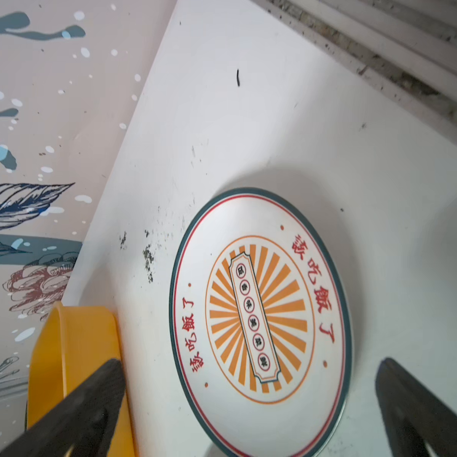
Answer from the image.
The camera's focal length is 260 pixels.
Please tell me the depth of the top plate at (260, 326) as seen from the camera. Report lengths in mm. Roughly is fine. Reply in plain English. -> The distance from the camera to the top plate at (260, 326) is 193 mm.
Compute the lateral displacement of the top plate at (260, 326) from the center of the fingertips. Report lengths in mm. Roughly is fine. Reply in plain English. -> The lateral move that lines the hand up with the top plate at (260, 326) is 7 mm right.
